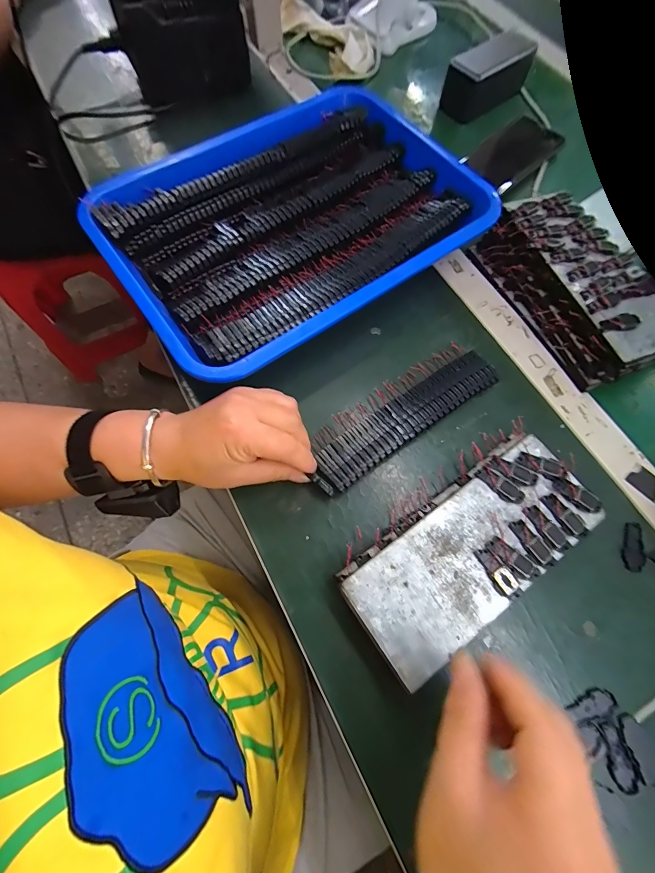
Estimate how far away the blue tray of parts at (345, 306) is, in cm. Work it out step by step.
Opposite edges: (169, 355), (473, 171)
Actual size ≈ 36.8 cm
Size in the image = √((473 − 169)² + (355 − 171)²) = 355 px
Focal length ≈ 350 px
Depth = focal length × actual size ÷ size in the image = 350 × 36.8 ÷ 355 = 36.3 cm
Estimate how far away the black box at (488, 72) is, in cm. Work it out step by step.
Opposite edges: (439, 102), (537, 47)
Actual size ≈ 14.8 cm
Size in the image = √((537 − 439)² + (102 − 47)²) = 112 px
Depth = focal length × actual size ÷ size in the image = 350 × 14.8 ÷ 112 = 46.2 cm
